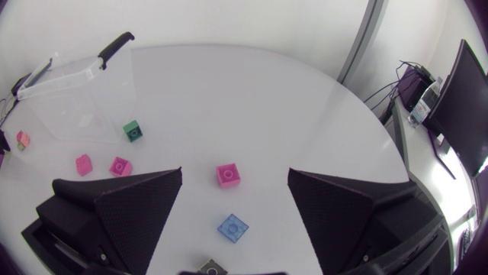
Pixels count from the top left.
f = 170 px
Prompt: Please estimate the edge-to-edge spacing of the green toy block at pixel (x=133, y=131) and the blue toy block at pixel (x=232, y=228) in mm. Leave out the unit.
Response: 226

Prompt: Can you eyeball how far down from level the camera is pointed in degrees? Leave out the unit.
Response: 50

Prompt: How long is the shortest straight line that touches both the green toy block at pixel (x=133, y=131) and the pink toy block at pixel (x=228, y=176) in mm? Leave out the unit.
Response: 167

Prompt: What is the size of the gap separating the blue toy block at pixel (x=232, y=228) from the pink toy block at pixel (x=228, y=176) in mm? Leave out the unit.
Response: 49

